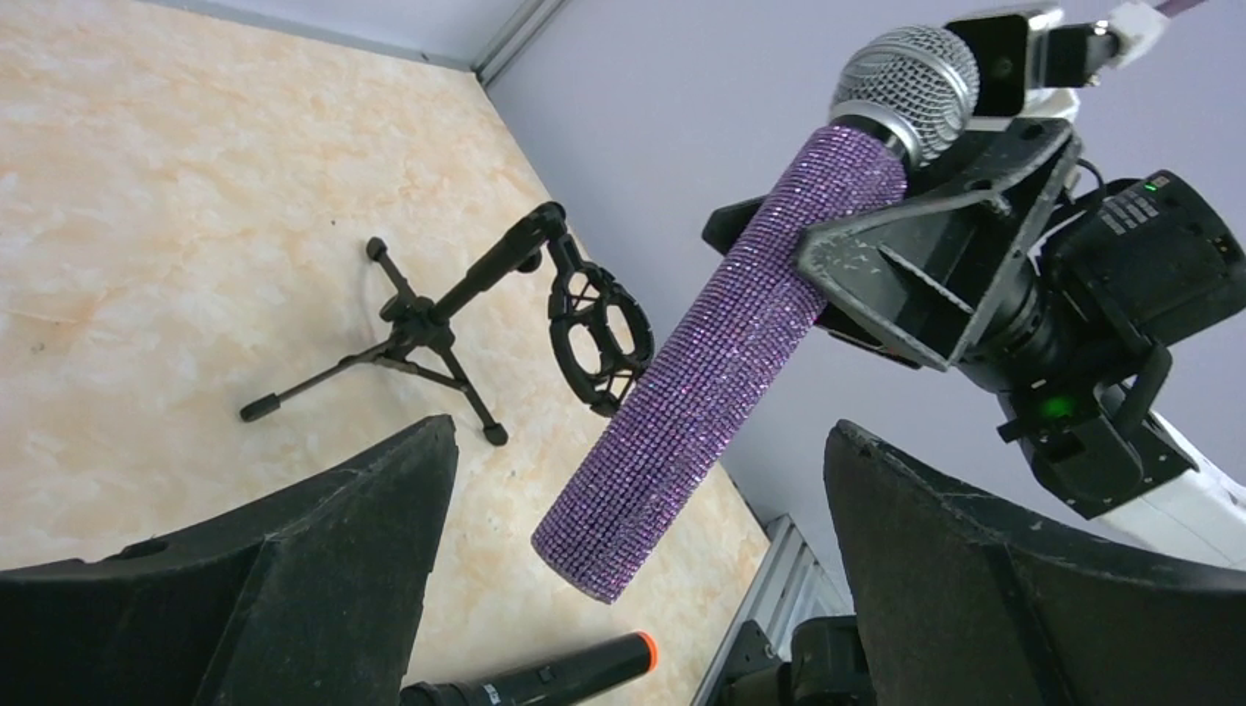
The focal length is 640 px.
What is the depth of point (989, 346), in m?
0.288
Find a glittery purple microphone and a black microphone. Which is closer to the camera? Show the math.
Glittery purple microphone: at (905, 96), depth: about 22.0 cm
Black microphone: at (585, 672), depth: about 43.3 cm
Compare the depths: 22.0 < 43.3
Closer: glittery purple microphone
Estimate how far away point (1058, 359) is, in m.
0.305
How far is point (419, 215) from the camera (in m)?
0.596
